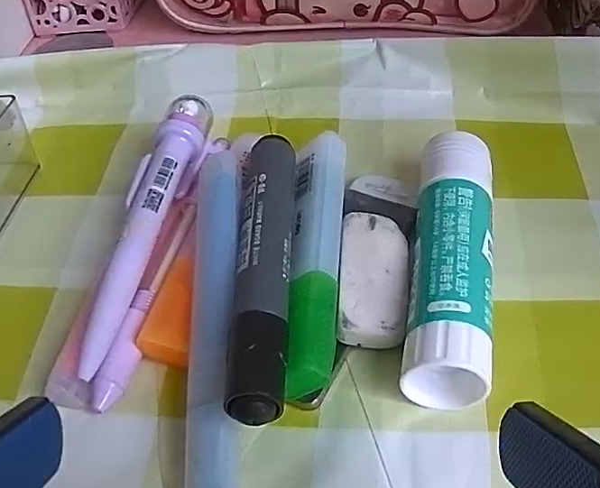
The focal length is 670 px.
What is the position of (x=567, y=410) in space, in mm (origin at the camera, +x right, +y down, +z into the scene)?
(91, 56, 211)

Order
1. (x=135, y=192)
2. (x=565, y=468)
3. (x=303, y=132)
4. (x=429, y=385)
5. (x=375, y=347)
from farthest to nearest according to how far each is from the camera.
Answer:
(x=303, y=132)
(x=135, y=192)
(x=375, y=347)
(x=429, y=385)
(x=565, y=468)

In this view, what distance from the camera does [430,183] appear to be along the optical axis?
0.255 meters

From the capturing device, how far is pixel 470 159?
0.848ft

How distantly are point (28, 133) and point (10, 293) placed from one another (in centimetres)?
8.7

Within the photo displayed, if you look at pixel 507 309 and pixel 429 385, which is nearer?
pixel 429 385

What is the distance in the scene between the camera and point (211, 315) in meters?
0.220

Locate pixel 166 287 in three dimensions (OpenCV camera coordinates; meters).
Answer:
(-0.049, 0.016, 0.243)

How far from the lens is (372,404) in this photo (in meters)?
0.220

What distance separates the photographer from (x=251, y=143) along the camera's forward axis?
0.294 metres

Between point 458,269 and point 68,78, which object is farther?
point 68,78

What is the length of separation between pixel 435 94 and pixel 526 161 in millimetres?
62

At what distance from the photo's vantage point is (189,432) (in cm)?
20.3

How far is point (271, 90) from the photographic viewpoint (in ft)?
1.119

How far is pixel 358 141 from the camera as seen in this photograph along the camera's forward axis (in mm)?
316

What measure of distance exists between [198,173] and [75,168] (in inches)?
3.17

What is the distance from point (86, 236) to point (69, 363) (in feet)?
0.253

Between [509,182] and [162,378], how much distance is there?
6.69 inches

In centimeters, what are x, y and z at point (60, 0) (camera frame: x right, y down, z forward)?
(-15.5, -15.9, 39.9)

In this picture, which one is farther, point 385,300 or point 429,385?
point 385,300

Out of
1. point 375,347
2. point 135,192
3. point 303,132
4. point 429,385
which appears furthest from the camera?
point 303,132

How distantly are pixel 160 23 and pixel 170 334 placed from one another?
25.8 cm

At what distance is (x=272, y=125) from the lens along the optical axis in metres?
0.327
